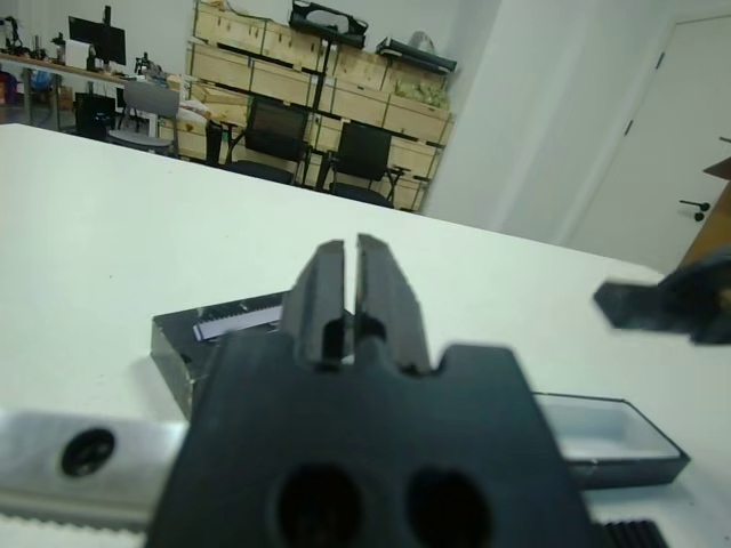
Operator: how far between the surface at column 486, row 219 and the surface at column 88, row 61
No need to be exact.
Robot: Approx. 11 feet.
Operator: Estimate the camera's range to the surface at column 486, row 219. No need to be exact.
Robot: Approx. 9 feet.
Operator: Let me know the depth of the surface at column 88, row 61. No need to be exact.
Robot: Approx. 8 feet.
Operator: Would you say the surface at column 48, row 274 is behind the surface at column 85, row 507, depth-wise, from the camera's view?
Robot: Yes.
